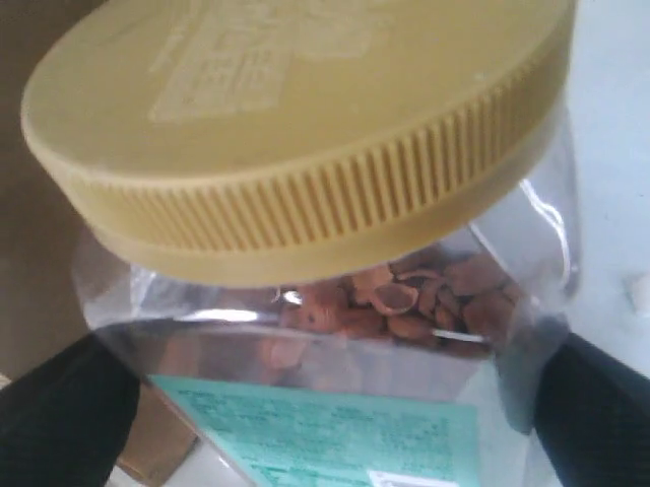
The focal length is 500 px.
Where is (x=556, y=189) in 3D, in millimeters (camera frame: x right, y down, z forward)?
(119, -16, 258)

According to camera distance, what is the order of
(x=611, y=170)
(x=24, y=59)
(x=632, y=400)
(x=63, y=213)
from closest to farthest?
1. (x=632, y=400)
2. (x=24, y=59)
3. (x=63, y=213)
4. (x=611, y=170)

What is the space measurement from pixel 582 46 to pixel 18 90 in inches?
14.66

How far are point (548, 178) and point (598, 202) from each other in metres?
0.027

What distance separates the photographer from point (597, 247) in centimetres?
23.0

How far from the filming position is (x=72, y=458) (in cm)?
9.2

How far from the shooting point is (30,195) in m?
0.116

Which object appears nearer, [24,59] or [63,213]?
[24,59]

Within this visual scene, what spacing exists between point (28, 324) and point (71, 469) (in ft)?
0.160

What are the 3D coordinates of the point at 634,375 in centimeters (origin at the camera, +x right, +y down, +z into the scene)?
(5.4, 2.7, 8.8)

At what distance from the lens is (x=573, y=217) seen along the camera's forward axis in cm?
24.2

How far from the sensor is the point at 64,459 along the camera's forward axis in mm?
89

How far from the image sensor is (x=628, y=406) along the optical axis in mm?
81

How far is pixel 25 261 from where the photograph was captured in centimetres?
12.1

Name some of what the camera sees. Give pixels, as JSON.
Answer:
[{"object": "lid", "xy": [305, 113]}]

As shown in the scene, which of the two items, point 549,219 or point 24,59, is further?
point 549,219

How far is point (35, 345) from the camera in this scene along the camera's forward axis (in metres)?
0.130
